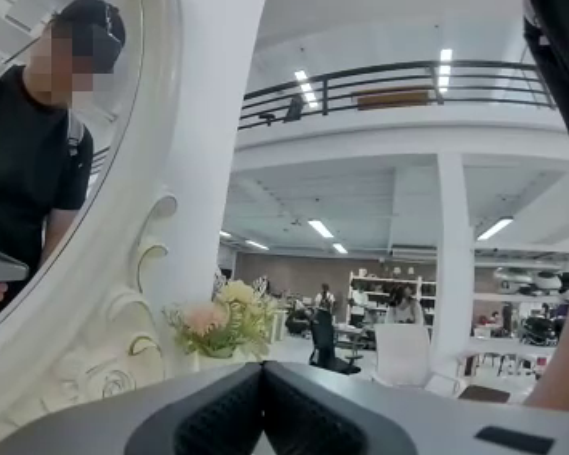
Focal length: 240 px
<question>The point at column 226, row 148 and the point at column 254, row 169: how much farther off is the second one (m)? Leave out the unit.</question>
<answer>2.34</answer>
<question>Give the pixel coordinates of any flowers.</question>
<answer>column 225, row 322</answer>
